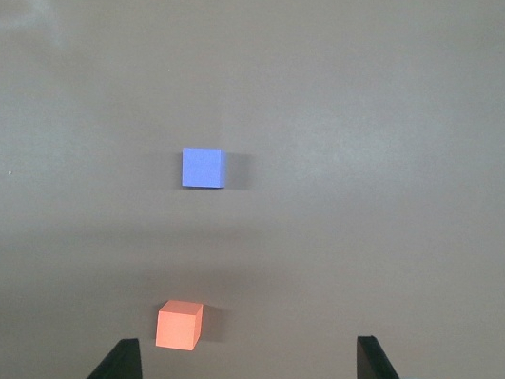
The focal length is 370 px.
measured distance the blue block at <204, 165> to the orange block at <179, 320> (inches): 10
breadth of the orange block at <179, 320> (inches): 3
